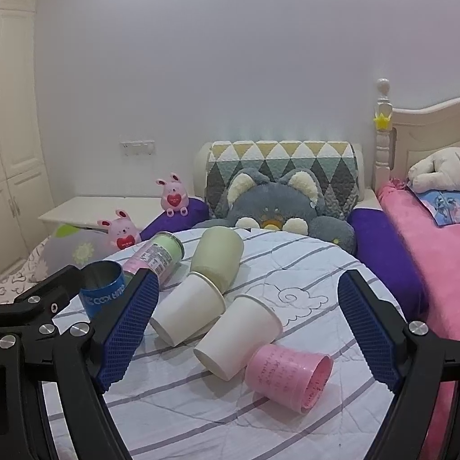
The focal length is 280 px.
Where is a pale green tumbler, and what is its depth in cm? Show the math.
Position in the image: (220, 248)
Endpoints: (197, 246), (239, 267)
Size in the image = sqrt((239 - 197)^2 + (267 - 246)^2) = 47 px
True size: about 7.4 cm
Distance = focal length * true size / size in the image = 280 * 7.4 / 47 = 44.1 cm
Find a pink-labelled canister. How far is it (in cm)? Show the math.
Position in the image: (162, 253)
Endpoints: (142, 245), (170, 274)
Size in the image = sqrt((170 - 142)^2 + (274 - 245)^2) = 40 px
True size: about 6.5 cm
Distance = focal length * true size / size in the image = 280 * 6.5 / 40 = 45.5 cm
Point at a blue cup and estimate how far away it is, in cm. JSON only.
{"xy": [97, 293], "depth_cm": 25.7}
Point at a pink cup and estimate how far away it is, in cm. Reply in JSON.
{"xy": [290, 377], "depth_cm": 20.9}
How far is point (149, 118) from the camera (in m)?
1.41
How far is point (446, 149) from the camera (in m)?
1.02
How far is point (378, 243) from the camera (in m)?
0.77
